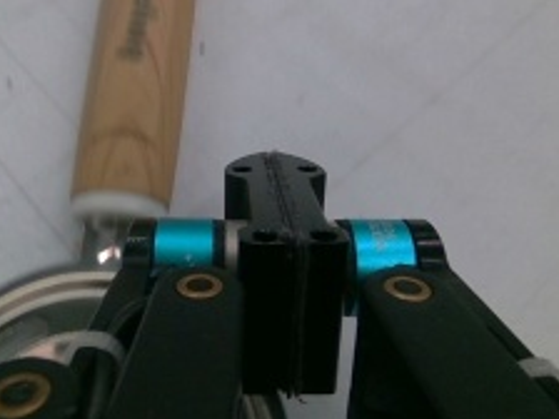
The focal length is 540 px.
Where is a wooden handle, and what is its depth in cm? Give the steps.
Pixel: (138, 73)
Opposite edges: (95, 39), (189, 53)
Apparent size = sqrt((189 - 95)^2 + (53 - 39)^2) = 95 px
Real size ≈ 2.3 cm
Depth = focal length * real size / apparent size = 540 * 2.3 / 95 = 13.1 cm
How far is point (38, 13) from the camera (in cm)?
15.8
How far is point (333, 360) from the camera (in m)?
0.08
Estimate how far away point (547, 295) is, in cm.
12.5
